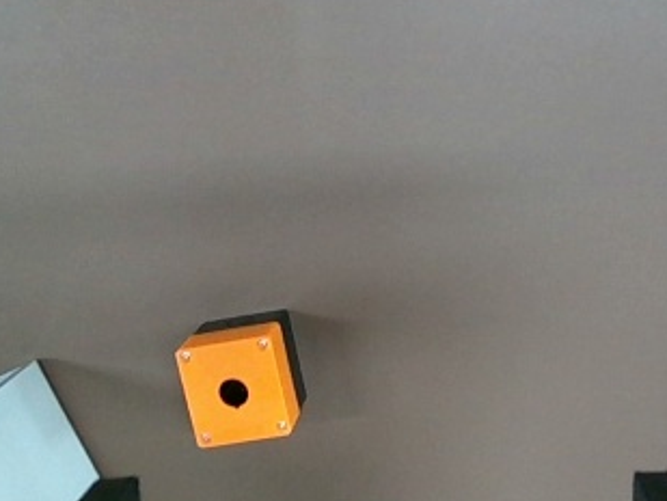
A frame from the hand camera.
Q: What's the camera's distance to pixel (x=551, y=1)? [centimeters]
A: 58.5 centimeters
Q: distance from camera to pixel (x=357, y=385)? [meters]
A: 0.684 meters
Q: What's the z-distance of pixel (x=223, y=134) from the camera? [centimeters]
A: 65.0 centimeters
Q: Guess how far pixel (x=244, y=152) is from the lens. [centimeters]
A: 65.1 centimeters
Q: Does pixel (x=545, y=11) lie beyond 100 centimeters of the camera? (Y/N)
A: N
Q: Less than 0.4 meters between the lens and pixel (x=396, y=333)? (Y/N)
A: N
